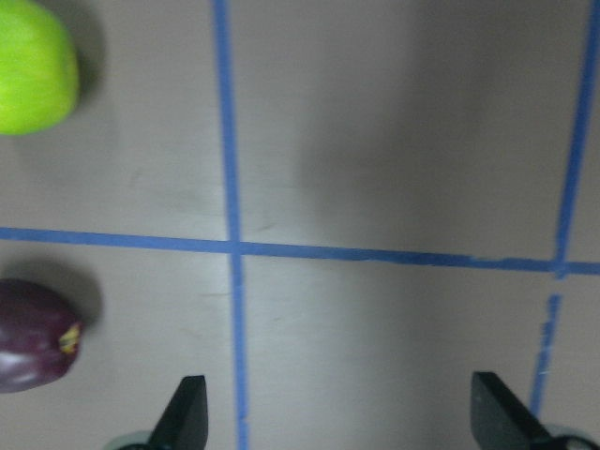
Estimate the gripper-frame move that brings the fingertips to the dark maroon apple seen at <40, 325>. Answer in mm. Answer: 188 millimetres to the left, 23 millimetres down, 126 millimetres forward
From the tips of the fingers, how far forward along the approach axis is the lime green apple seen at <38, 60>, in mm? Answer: 87 millimetres
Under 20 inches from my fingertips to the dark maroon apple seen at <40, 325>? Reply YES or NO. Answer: YES
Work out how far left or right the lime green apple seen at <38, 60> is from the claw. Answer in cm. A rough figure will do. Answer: 15 centimetres to the left
